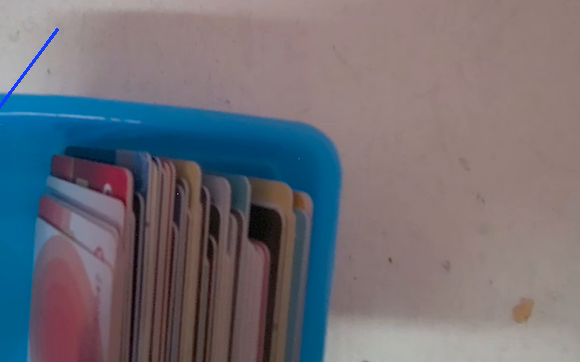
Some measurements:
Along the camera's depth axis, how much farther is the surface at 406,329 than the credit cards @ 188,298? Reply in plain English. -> Depth difference is 6 cm.
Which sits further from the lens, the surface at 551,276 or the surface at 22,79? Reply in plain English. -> It would be the surface at 551,276.
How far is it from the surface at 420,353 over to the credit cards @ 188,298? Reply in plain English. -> I get 9 cm.
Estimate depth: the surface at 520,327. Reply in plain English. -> Its depth is about 15 cm.
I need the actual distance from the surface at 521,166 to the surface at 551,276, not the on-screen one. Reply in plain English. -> Straight line: 3 cm.
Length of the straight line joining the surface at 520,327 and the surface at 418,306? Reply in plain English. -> Around 3 cm.
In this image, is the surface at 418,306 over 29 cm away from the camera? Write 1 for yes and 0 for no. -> 0
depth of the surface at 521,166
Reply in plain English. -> It's roughly 14 cm from the lens.
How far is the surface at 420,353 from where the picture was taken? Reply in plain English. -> Maybe 15 cm.
